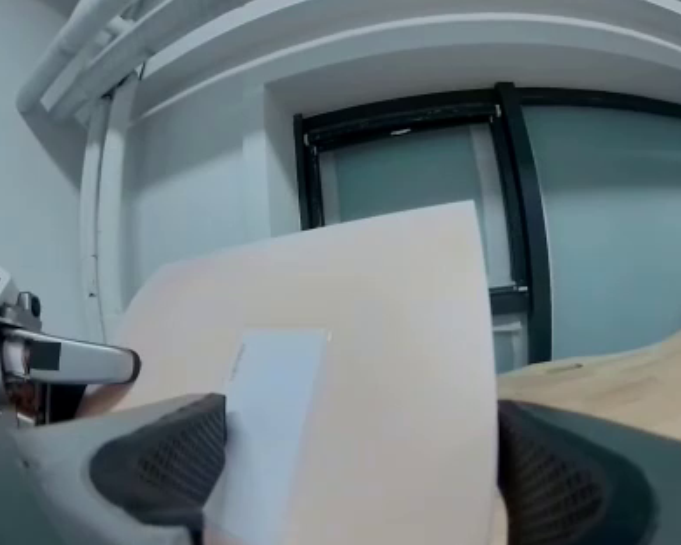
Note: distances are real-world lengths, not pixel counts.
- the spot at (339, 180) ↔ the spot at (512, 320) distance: 97.7 cm
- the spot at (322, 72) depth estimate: 83.4 cm
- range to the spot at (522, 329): 95.7 cm
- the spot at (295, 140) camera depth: 111.1 cm
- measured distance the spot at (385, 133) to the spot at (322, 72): 36.4 cm
